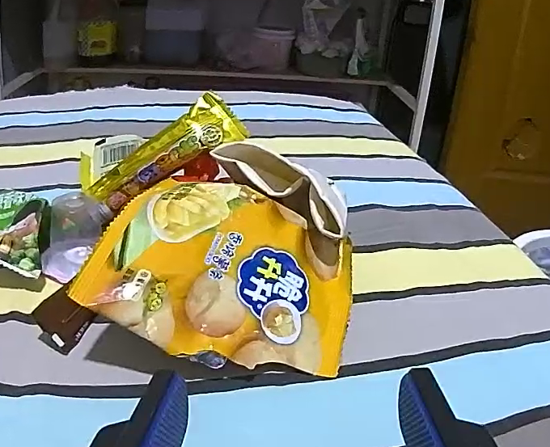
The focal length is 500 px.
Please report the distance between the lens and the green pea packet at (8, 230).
The green pea packet at (8, 230) sits about 24.9 cm away.

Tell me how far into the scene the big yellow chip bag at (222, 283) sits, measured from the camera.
It's 21.7 cm away.

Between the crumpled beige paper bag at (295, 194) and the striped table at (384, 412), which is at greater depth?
The farther one is the crumpled beige paper bag.

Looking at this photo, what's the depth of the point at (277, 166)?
About 25.9 cm.

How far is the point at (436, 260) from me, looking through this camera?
About 31.7 cm.

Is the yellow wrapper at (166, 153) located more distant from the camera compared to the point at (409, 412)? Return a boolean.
true

